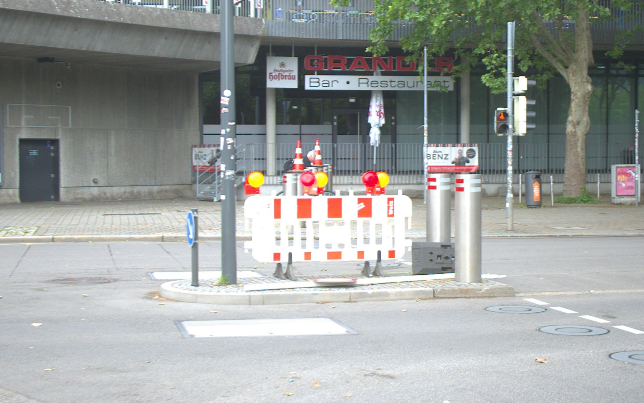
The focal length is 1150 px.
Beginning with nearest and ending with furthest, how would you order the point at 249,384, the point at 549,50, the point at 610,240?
the point at 249,384, the point at 610,240, the point at 549,50

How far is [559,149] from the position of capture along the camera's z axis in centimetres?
4584

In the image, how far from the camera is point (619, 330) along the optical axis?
1113 cm

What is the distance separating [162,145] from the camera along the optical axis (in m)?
41.8

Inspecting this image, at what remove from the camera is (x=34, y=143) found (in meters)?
38.8

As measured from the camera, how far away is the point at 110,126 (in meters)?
40.3

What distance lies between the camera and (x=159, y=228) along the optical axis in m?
26.2

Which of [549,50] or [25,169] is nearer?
[549,50]

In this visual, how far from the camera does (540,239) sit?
2442 cm

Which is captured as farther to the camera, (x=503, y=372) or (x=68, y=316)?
(x=68, y=316)

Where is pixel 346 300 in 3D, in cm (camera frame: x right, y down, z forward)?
(30, 115, 1291)

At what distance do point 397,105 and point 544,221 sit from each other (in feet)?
45.9

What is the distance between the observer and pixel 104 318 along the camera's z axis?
38.4 ft

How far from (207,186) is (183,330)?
32.2 meters

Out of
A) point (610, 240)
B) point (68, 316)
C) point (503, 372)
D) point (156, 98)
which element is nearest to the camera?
point (503, 372)

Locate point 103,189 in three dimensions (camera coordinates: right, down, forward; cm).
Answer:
(-757, -27, 4016)

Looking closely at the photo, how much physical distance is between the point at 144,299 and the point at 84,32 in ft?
74.9

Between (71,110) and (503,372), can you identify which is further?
(71,110)

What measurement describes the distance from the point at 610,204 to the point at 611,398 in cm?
2738

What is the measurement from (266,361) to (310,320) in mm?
2369

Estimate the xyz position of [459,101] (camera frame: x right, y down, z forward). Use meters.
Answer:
(5.51, -3.77, 45.52)

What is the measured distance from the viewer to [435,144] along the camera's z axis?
133ft

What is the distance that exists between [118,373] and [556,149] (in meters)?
38.9
